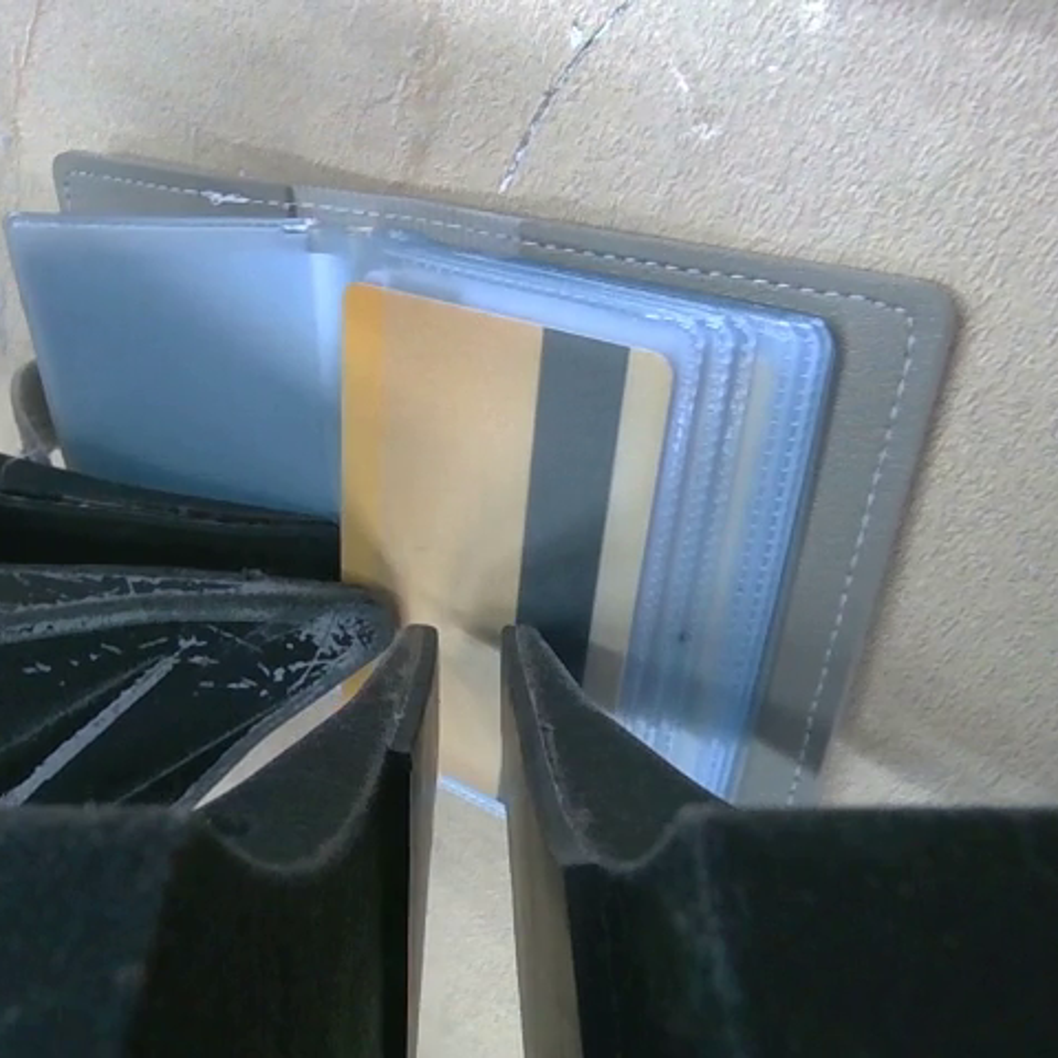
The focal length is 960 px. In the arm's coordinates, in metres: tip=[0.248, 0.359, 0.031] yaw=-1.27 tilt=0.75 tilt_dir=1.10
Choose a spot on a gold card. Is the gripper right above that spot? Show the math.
Gold card: at (503, 408)
Spot straight below the gripper: (490, 626)
Offset right in the image ≈ 0.002 m
Offset up in the image ≈ 0.037 m
Image right, in the arm's axes = (cos(yaw), sin(yaw)) = (cos(-1.27), sin(-1.27)) = (0.296, -0.955)
Image up, in the arm's axes = (-sin(yaw), cos(yaw)) = (0.955, 0.296)
Move = offset right * image right + offset up * image up = 0.002 * (0.296, -0.955) + 0.037 * (0.955, 0.296) = (0.036, 0.009) m
Target = tip + move = (0.248, 0.359) + (0.036, 0.009) = (0.284, 0.368) m
Length of the move = sqrt(0.036^2 + 0.009^2) = 0.037 m
Lined up (within 0.02 m)? 0.037 >= 0.02, so no
